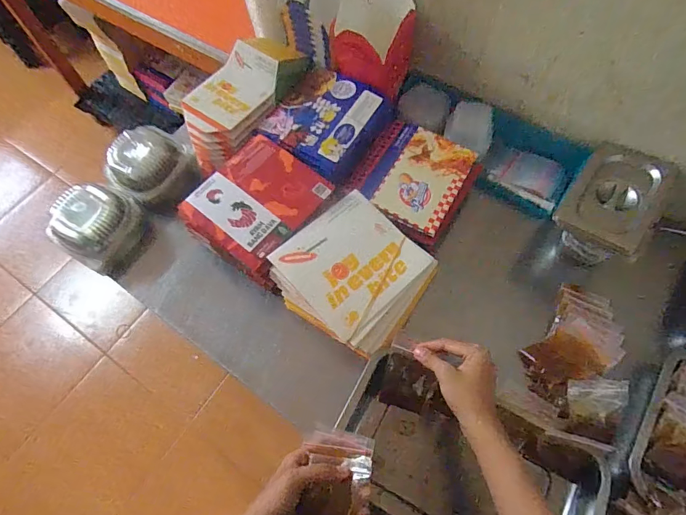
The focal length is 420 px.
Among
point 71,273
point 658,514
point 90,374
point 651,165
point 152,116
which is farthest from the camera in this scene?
point 152,116

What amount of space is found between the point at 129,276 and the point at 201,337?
0.16 metres

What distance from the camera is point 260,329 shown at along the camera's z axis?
62.0 centimetres

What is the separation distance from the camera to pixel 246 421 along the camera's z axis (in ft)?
4.48

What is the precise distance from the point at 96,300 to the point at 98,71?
95.9cm

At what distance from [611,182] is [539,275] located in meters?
0.19

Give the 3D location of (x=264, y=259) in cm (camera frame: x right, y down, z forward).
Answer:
(-10.9, 0.3, 58.0)

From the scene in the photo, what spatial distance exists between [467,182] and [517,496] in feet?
1.43

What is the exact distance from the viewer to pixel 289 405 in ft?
1.91

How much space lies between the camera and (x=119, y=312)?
1557mm

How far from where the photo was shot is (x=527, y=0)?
58.9cm

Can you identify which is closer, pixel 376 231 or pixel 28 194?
pixel 376 231

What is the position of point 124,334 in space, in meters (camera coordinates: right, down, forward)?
(-0.785, 0.278, 1.495)

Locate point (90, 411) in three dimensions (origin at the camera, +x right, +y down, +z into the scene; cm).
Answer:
(-83.3, 50.9, 137.1)

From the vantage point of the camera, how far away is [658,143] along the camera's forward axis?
60.7cm

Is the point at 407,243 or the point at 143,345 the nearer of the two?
the point at 407,243

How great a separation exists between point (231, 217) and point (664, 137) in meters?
0.63

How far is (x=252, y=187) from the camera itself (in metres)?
0.62

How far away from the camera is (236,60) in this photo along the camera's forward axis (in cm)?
71.5

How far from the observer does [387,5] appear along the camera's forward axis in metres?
0.68

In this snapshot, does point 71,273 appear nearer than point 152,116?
Yes

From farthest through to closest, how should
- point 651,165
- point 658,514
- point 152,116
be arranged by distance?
point 152,116 → point 651,165 → point 658,514

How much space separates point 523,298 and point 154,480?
119.2 cm
